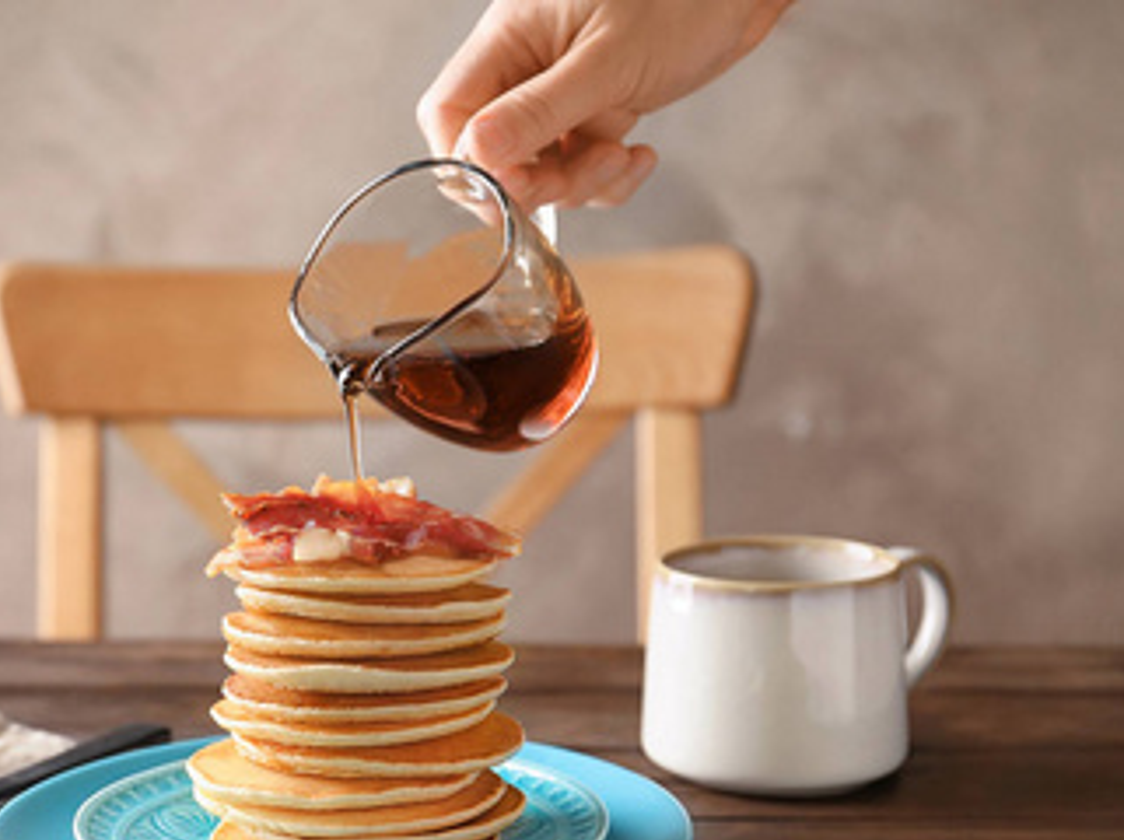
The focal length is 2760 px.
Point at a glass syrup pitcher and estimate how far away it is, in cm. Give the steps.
Position in the image: (446, 309)
Opposite edges: (334, 215), (572, 414)
Size in pixels = √((572 − 334)² + (414 − 215)²) = 310 px
Physical size ≈ 12.4 cm
Depth = focal length × physical size ÷ size in pixels = 2760 × 12.4 ÷ 310 = 110.4 cm
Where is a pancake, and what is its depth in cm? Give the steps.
Position in the image: (362, 817)
Opposite edges: (197, 803), (502, 796)
Size in pixels = √((502 − 197)² + (803 − 796)²) = 305 px
Physical size ≈ 10.9 cm
Depth = focal length × physical size ÷ size in pixels = 2760 × 10.9 ÷ 305 = 98.6 cm
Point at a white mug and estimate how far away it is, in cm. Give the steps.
Position in the image: (786, 663)
Opposite edges: (642, 715), (950, 603)
Size in pixels = √((950 − 642)² + (715 − 603)²) = 328 px
Physical size ≈ 13.8 cm
Depth = focal length × physical size ÷ size in pixels = 2760 × 13.8 ÷ 328 = 116.1 cm
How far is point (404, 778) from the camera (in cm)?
99.6
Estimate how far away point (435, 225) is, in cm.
112.0
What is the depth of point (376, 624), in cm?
100.6
